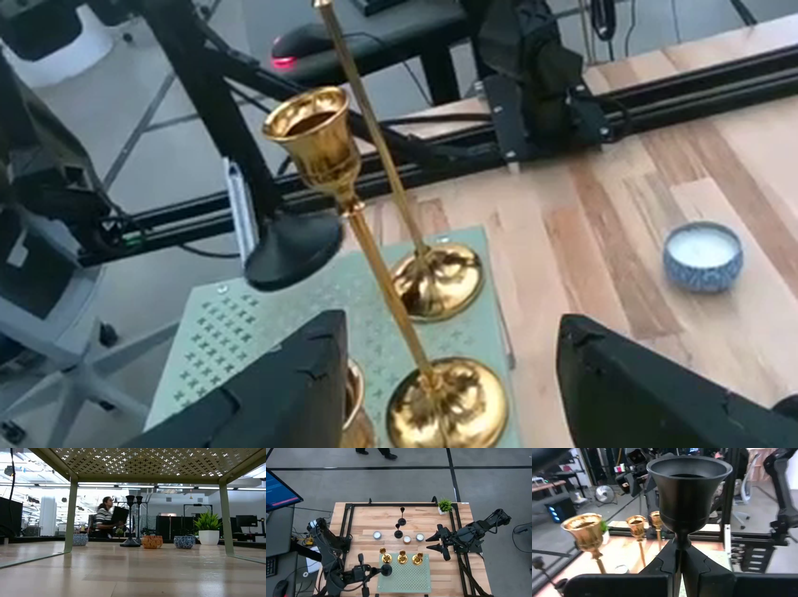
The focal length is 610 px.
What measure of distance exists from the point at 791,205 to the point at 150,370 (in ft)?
5.78

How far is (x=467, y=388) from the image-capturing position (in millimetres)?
320

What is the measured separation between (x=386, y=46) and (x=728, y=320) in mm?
678

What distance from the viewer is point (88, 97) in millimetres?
4044

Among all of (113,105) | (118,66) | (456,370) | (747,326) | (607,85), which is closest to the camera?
(456,370)

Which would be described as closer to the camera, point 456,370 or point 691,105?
point 456,370

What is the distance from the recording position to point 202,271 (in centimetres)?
217.5

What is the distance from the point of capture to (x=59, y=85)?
4.38 metres

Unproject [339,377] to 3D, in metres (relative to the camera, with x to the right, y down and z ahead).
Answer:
(-0.009, 0.024, 0.096)

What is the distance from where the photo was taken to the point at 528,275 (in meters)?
0.59

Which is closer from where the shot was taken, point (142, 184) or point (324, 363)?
point (324, 363)

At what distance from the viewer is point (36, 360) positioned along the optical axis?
4.440 ft

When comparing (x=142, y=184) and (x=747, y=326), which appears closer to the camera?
(x=747, y=326)

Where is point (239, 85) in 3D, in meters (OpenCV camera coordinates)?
(-0.187, -0.161, 0.714)

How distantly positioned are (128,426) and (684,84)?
1636 millimetres

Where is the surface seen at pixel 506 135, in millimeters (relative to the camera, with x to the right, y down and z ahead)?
(130, -108, 746)

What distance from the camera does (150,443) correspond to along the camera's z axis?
6.1 cm

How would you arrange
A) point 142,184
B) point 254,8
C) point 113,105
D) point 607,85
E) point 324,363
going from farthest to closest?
point 113,105 → point 142,184 → point 254,8 → point 607,85 → point 324,363

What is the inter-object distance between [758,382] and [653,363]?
44.2 cm

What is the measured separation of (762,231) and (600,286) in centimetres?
15.4

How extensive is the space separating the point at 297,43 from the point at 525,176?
0.49 metres

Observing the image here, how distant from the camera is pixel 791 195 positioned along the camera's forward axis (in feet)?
1.89

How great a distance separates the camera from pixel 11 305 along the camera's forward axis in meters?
1.26
